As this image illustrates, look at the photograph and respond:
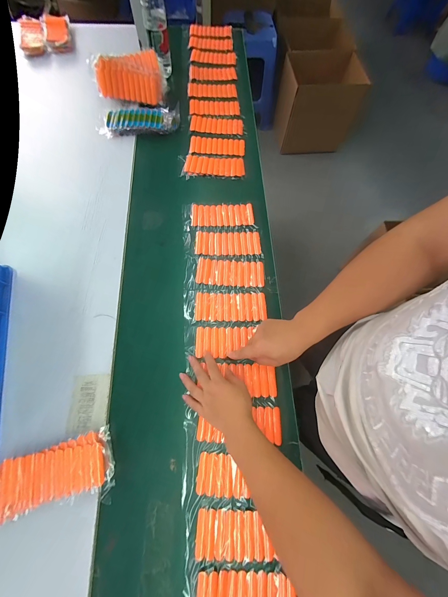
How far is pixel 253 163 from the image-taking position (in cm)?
70.7

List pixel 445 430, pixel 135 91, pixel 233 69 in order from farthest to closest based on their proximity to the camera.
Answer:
1. pixel 233 69
2. pixel 135 91
3. pixel 445 430

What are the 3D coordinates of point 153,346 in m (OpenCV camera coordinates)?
(-0.151, 0.105, 0.529)

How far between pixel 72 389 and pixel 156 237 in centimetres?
37.0

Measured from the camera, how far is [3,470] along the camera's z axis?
39.2 cm

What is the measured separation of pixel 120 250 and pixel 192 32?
37.82 inches

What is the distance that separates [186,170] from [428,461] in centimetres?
71.9

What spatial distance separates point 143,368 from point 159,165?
544 mm

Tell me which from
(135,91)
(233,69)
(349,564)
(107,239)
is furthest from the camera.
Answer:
(233,69)

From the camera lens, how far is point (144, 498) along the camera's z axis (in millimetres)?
412

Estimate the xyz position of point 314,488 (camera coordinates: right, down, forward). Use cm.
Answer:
(10.5, 22.0, 28.3)

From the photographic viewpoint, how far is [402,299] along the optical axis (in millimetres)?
325

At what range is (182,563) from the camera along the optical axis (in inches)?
15.24

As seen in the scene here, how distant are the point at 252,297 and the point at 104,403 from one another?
0.360 m

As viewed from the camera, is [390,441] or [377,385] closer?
[390,441]

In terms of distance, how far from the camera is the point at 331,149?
7.002ft

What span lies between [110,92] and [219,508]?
1051 millimetres

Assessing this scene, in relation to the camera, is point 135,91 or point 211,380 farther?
point 135,91

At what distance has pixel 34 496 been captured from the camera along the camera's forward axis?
395 millimetres

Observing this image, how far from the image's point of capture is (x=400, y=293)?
316mm

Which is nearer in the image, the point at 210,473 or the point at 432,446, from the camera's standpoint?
the point at 432,446

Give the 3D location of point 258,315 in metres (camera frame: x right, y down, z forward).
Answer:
(0.074, 0.037, 0.528)

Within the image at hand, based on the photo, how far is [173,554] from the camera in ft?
1.274
